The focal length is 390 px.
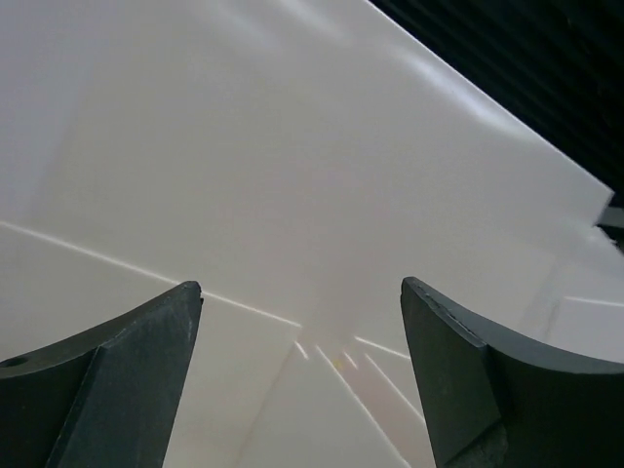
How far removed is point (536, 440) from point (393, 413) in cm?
76.9

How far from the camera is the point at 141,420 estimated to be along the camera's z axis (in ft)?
0.320

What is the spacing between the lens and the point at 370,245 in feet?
2.941

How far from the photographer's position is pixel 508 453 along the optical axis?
71mm

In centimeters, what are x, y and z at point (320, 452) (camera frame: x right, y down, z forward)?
(1.1, 35.8, 63.4)

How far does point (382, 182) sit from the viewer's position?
2.870 ft

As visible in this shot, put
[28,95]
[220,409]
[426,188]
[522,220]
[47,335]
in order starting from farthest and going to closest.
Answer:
[522,220]
[426,188]
[220,409]
[47,335]
[28,95]

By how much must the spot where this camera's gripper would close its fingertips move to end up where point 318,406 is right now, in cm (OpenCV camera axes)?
(1.3, 29.0, 55.2)

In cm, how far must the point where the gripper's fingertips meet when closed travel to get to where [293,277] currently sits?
70.2

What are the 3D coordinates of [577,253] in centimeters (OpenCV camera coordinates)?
(79.0, 4.8, 114.3)

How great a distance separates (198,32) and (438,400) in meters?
0.754

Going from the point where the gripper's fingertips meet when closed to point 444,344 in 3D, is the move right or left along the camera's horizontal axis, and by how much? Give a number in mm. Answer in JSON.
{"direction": "right", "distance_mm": 39}

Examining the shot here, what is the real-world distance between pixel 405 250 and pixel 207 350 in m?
0.502

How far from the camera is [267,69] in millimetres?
741

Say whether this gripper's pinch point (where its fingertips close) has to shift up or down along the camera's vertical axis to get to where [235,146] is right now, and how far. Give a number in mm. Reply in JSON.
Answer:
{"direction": "up", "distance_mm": 195}

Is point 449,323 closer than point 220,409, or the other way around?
point 449,323

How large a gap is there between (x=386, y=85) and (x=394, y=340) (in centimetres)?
60.9

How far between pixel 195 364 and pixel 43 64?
1.953 ft

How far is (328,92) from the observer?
79.1 centimetres

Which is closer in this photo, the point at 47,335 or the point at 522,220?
the point at 47,335

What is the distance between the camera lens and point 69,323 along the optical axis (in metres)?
0.684

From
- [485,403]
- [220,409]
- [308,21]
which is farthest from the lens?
[220,409]

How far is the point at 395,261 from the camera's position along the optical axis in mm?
927

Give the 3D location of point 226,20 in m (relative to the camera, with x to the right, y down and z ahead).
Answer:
(-0.160, -0.395, 0.700)

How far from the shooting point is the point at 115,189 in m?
0.693

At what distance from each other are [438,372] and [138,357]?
0.259 feet

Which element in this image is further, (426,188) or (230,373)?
(426,188)
